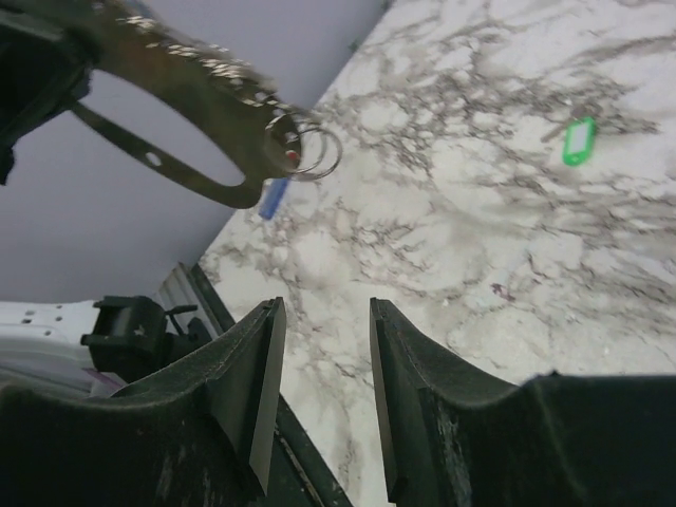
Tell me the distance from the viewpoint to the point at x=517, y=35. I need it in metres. approximately 0.481 metres
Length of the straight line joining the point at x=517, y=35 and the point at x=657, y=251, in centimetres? approximately 32.9 centimetres
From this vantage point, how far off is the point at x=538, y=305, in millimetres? approximately 309 millimetres
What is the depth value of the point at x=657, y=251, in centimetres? approximately 27.5 centimetres
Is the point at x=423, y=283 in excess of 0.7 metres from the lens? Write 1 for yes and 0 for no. 0
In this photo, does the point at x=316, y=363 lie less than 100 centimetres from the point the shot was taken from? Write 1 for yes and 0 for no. 1
